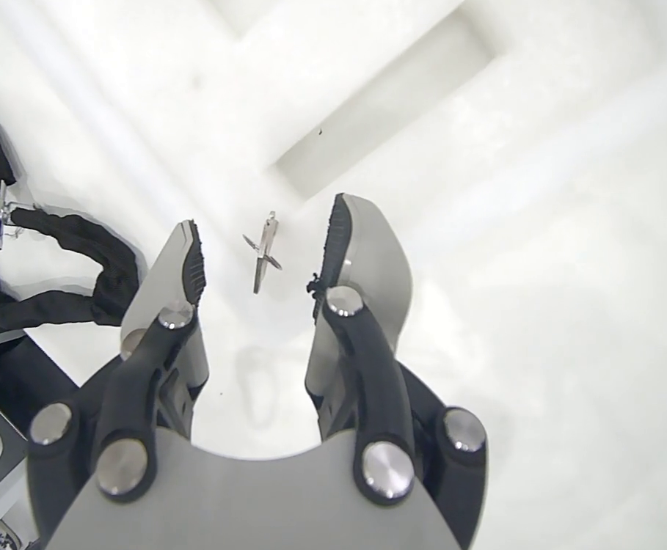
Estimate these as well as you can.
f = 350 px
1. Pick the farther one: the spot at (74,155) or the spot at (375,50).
The spot at (74,155)
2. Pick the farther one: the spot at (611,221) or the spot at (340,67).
The spot at (611,221)
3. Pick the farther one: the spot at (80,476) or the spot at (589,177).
The spot at (589,177)
